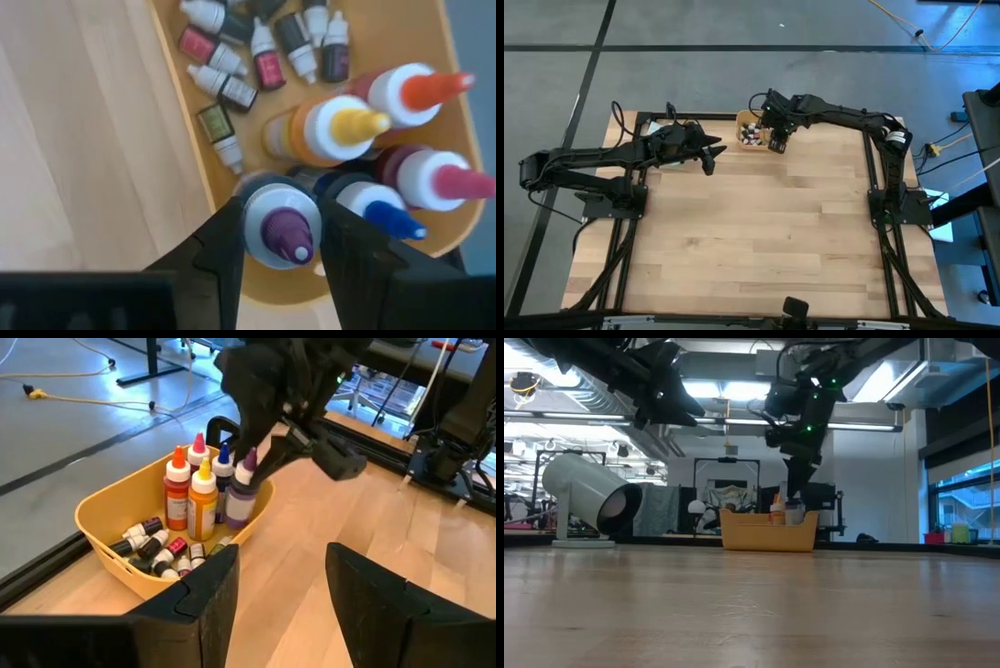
Query: In the direction the gripper is pointing, how far off is the bin near (x=117, y=533)? Round it. Don't use digits.
Result: Nine inches.
Query: Distance of the purple-capped bottle near (x=239, y=489) from the lens? Round it. Don't use digits.
Result: Thirteen inches.
Query: Which direction and how far sideways to align the fingertips with the bin near (x=117, y=533)? Round it. Don't use digits.
Result: Left seven inches.
Query: Align with the purple-capped bottle near (x=239, y=489): left or right?
Result: Left.
